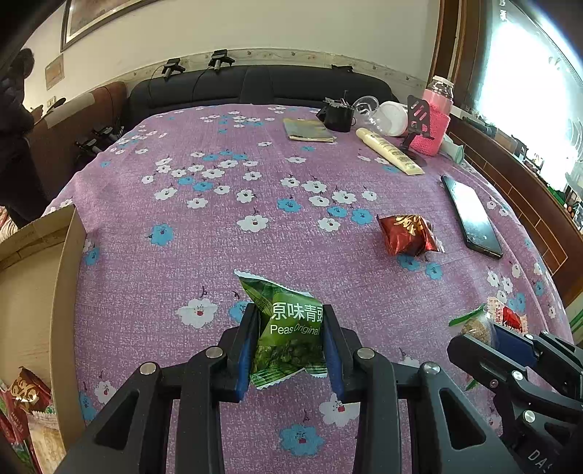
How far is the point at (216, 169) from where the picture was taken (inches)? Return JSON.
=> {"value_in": 10.1}
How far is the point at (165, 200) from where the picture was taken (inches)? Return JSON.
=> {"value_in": 8.4}
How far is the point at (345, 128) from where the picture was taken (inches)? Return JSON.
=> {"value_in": 15.8}
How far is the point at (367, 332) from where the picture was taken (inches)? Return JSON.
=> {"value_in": 5.5}
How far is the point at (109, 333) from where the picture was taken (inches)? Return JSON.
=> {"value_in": 4.6}
